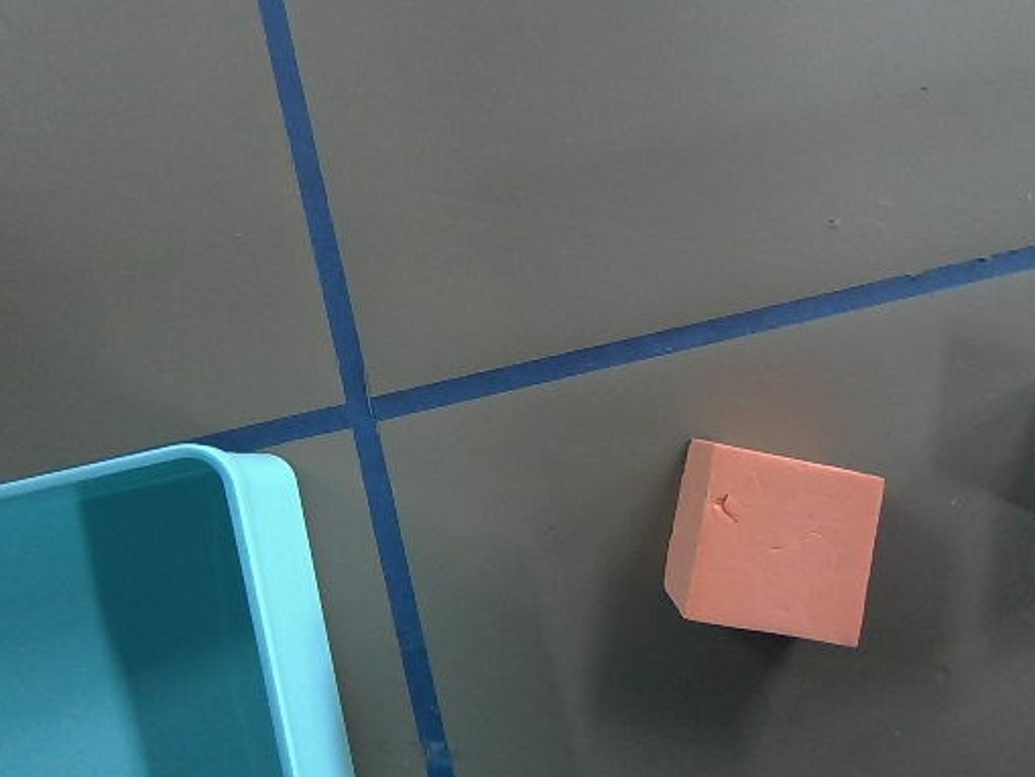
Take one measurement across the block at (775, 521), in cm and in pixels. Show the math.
True size ≈ 5.9 cm
Edges: (758, 628), (786, 458)
Size in the image = √((786 - 758)² + (628 - 458)²) = 172 px
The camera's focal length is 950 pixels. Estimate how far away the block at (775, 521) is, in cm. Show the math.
Distance = focal length × true size / size in the image = 950 × 5.9 / 172 = 32.6 cm
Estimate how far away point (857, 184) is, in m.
0.400
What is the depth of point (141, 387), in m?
0.365
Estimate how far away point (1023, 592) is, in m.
0.396
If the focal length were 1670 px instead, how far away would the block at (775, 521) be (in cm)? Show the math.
Distance = focal length × true size / size in the image = 1670 × 5.9 / 172 = 57.3 cm
